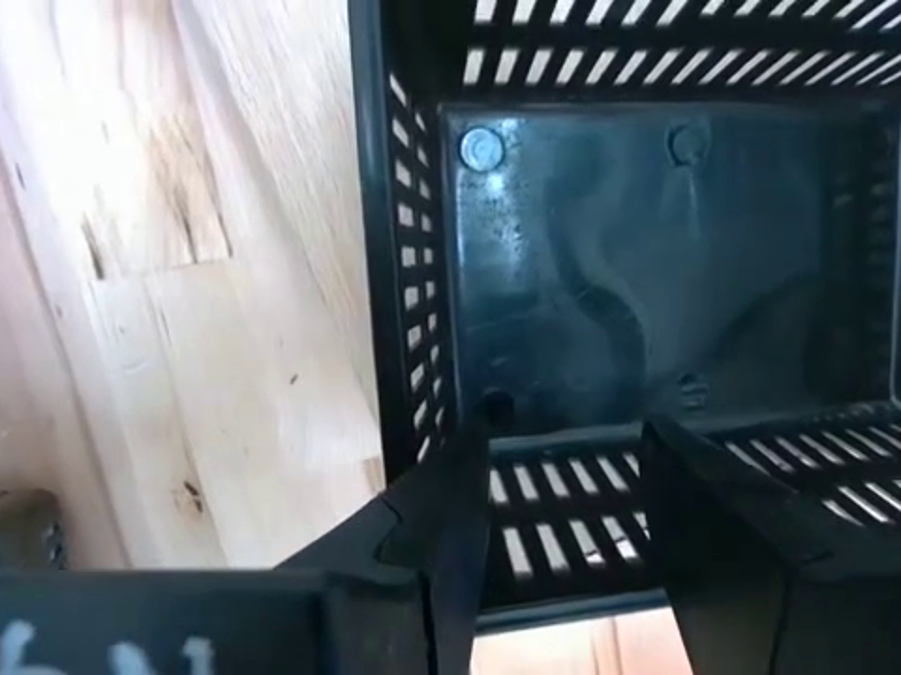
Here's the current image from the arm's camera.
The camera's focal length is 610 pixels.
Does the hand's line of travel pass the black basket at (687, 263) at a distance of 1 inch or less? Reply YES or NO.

NO.

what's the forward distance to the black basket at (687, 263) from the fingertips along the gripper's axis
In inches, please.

About 3.9 inches.

